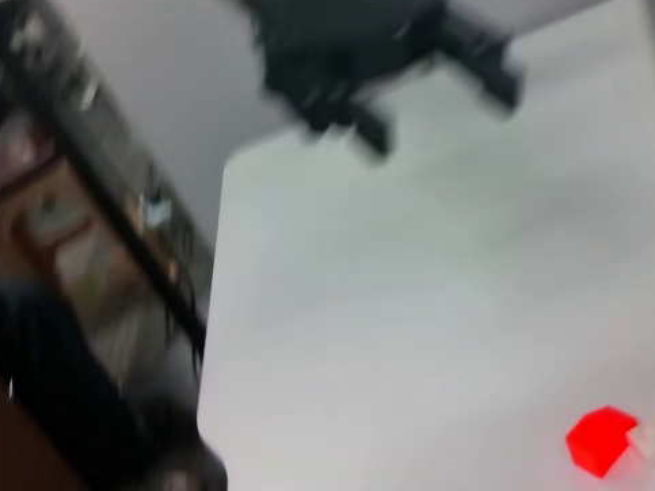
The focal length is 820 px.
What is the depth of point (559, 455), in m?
0.390
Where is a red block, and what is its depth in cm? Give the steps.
Pixel: (597, 442)
Endpoints: (577, 465), (620, 413)
Apparent span = √((620 - 577)² + (465 - 413)²) = 67 px
Real span ≈ 3.2 cm
Distance from the camera = focal length × real span / apparent span = 820 × 3.2 / 67 = 39.2 cm
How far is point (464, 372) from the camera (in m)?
0.454
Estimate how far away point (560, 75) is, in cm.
69.0
